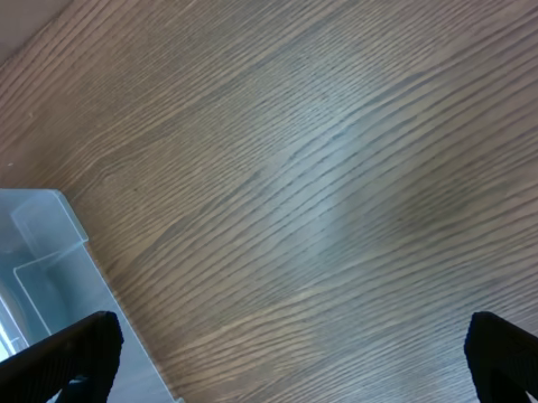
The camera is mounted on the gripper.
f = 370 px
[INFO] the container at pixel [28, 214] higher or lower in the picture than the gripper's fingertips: higher
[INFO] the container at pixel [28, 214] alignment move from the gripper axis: left 30 centimetres, down 11 centimetres
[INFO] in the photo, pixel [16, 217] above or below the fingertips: above
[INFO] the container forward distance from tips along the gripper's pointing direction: 29 centimetres
